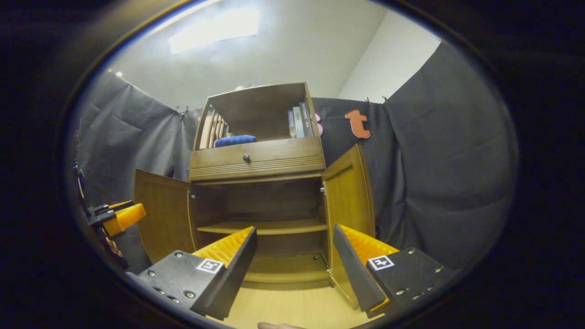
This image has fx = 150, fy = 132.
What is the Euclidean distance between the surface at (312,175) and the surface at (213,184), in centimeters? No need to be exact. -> 39 cm
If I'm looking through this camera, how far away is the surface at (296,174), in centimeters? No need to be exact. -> 53 cm
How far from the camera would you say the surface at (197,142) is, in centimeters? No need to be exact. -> 59 cm
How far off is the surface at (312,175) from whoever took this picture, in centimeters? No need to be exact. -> 53 cm
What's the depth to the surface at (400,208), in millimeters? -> 844 mm
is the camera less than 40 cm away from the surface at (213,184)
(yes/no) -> no
